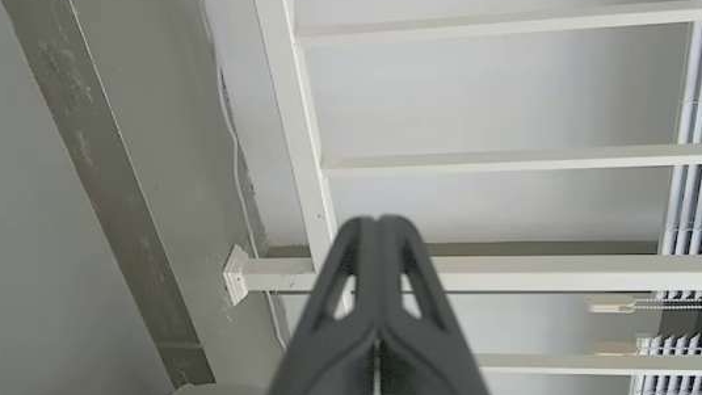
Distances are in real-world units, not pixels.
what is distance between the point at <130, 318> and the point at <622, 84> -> 825mm.
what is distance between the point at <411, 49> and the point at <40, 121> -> 569mm.
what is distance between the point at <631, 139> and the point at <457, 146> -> 288mm.
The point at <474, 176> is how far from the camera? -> 1125mm.
